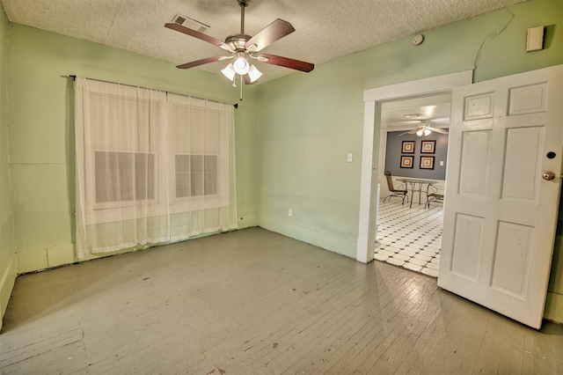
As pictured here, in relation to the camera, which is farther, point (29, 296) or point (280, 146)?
point (280, 146)

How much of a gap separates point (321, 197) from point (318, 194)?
2.4 inches

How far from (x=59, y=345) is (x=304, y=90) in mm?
3749

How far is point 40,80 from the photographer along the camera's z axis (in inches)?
105

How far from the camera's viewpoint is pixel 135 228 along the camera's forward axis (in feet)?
10.8

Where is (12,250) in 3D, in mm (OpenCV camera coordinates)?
(-2671, 625, 2516)

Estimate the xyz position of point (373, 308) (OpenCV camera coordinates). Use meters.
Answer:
(0.80, 1.05, 2.21)

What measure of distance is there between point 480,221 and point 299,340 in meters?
1.87

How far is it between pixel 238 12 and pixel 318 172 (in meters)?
2.18

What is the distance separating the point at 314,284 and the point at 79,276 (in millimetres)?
2459

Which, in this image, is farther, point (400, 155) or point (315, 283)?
point (400, 155)

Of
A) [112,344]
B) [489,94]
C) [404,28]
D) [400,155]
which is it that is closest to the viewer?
[112,344]

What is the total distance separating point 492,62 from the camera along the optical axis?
2.24 metres

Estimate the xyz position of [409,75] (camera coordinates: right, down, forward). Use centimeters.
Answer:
(138, -121, 273)

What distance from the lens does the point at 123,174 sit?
3.17 metres

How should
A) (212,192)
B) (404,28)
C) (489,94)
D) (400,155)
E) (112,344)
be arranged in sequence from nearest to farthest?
1. (112,344)
2. (489,94)
3. (404,28)
4. (212,192)
5. (400,155)

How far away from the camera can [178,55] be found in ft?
10.7

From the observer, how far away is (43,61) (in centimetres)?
267

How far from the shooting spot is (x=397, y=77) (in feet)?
9.26

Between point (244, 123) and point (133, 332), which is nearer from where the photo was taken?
point (133, 332)

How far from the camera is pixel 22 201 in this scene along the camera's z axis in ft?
8.67

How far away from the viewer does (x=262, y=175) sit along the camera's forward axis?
15.1 ft

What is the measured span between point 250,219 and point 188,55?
2.76 metres
